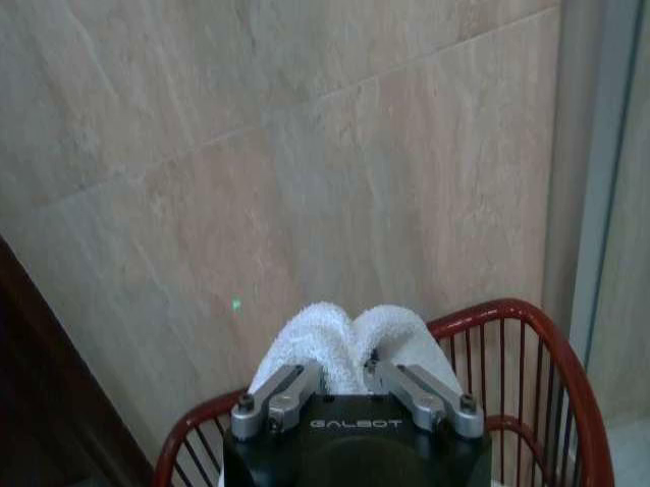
Relative to the camera, is the red hamper @ (x=538, y=356) nearer than the spot at pixel (x=509, y=71)? (Y/N)
Answer:
N
How far apart, point to point, are the red hamper @ (x=538, y=356) and the spot at pixel (x=551, y=267)?
Answer:
around 7.2 cm
Estimate how far from the lens the spot at pixel (x=270, y=239) is.
Answer:
around 32.2 cm
